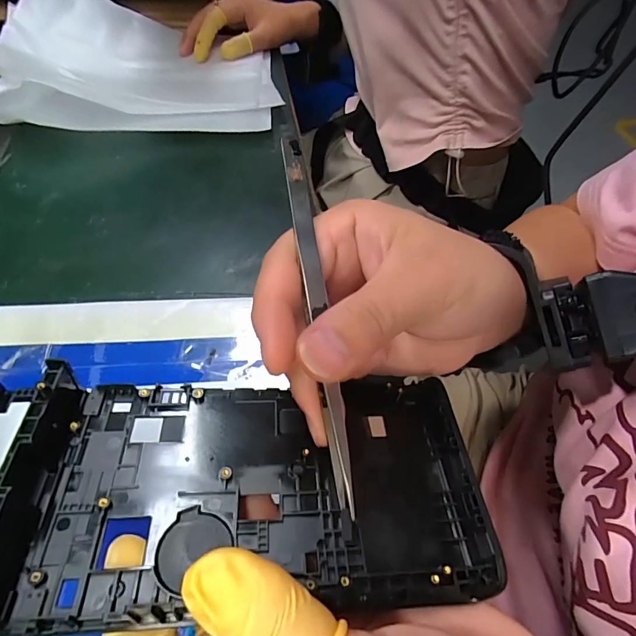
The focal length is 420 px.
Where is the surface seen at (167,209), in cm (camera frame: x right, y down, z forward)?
(-11.9, -8.6, 32.8)

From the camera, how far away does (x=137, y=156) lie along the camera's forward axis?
0.364 m

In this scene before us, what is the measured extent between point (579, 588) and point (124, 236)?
341 millimetres

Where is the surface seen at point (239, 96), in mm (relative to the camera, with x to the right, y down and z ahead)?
(-75, -212, 399)

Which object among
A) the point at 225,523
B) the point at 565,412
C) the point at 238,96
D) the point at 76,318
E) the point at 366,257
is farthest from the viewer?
the point at 238,96

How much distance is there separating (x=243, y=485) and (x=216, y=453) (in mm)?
15

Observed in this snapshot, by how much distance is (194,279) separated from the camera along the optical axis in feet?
0.936

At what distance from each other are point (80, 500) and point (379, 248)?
127 mm

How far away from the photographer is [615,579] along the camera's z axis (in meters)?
0.164

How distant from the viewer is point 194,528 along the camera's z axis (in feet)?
0.420

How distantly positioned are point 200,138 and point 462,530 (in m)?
0.365

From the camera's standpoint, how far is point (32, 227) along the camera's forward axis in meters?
0.313

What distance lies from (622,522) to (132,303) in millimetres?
276

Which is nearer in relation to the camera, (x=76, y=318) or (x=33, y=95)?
(x=76, y=318)

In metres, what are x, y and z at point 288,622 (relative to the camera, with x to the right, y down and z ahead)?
(-0.007, 0.068, 0.093)

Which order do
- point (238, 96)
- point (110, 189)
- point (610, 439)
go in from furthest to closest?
point (238, 96) > point (110, 189) > point (610, 439)

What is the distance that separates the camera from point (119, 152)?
1.198 ft

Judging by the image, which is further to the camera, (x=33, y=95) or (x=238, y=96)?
(x=238, y=96)

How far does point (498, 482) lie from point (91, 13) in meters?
0.620

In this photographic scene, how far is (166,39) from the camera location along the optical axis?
49.2 centimetres

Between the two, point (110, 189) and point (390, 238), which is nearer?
point (390, 238)

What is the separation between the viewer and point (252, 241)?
0.314 metres

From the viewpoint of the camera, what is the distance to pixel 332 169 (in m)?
0.557
